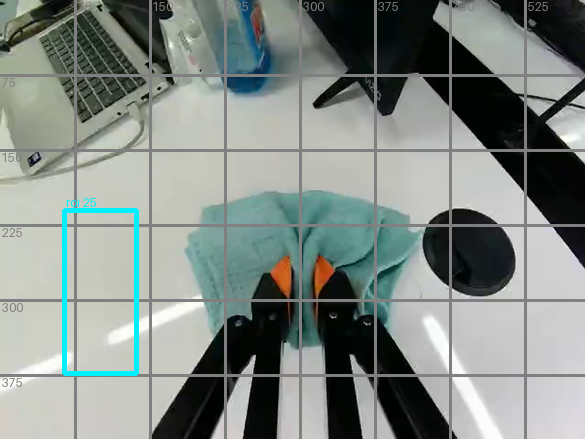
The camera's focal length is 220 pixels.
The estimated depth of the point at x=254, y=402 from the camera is 85 mm.
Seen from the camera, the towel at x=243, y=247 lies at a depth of 201 mm.
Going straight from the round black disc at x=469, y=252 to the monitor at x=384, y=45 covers 210 mm.
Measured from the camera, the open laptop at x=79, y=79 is 307 mm away.
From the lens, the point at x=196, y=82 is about 291 mm away.
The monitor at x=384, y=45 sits 188 mm from the camera.
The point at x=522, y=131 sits 261 mm from the camera.
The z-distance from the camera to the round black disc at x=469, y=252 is 217 mm.
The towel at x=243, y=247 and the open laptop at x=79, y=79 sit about 378 mm from each other.
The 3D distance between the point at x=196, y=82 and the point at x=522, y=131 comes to 421 mm.
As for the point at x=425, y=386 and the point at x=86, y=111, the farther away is the point at x=86, y=111.
